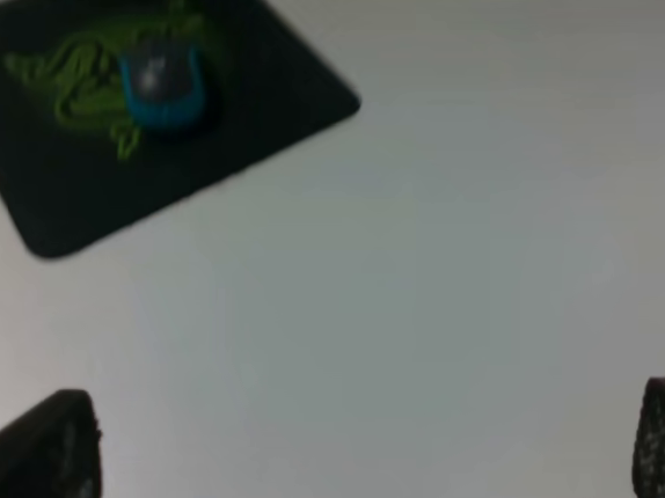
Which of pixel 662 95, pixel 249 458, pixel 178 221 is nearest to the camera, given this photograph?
pixel 249 458

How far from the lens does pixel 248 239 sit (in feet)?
1.488

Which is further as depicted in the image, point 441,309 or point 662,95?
point 662,95

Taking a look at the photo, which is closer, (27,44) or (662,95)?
(662,95)

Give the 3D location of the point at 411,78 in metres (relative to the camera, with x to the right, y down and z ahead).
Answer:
(0.060, -0.130, 0.537)

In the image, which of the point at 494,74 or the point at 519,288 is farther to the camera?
the point at 494,74

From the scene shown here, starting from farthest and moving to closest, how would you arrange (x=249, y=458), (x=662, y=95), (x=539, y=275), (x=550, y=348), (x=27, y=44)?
(x=27, y=44), (x=662, y=95), (x=539, y=275), (x=550, y=348), (x=249, y=458)

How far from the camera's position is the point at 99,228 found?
0.462 meters

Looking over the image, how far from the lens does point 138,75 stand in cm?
48.8

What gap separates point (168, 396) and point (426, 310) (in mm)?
155

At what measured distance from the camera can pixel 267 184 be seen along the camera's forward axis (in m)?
0.480

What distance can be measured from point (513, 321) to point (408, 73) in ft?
0.734

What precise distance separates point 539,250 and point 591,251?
32 mm

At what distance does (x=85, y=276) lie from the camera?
441 millimetres

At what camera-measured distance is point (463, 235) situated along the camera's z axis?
448 mm

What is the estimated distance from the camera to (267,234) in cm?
45.5

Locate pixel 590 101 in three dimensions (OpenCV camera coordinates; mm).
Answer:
(188, -108, 518)

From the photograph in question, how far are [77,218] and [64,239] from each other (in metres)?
0.017

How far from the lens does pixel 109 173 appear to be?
0.489 m

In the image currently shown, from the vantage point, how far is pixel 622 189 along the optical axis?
468 mm

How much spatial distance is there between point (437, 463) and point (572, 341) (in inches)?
4.29

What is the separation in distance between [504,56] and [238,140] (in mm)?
218

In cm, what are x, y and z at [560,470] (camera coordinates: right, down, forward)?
(11.6, 11.3, 35.9)
